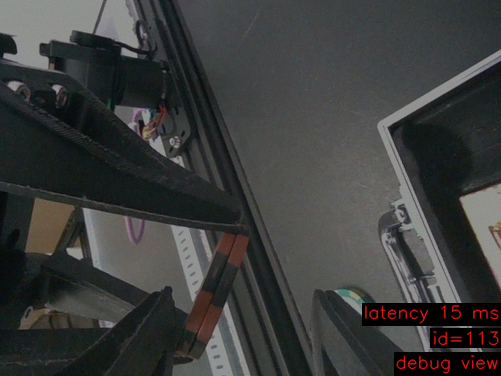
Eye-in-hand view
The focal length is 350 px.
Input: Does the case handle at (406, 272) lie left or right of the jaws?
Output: Right.
